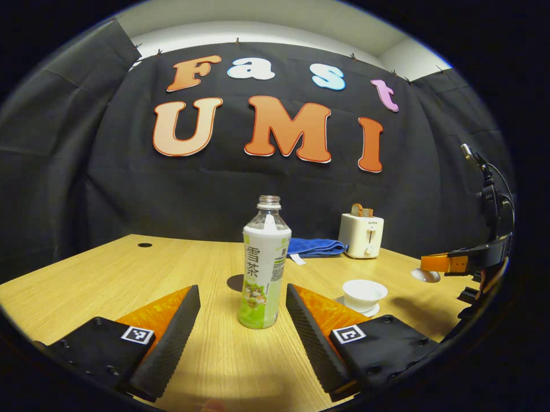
Q1. distance camera the spot at pixel (306,86)
A1. About 0.750 meters.

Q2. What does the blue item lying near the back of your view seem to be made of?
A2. It seems to be made of soft fabric, like a towel.

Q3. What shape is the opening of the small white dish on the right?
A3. Round

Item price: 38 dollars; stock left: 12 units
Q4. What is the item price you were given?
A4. 38 dollars

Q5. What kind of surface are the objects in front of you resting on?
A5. A light wood-look table

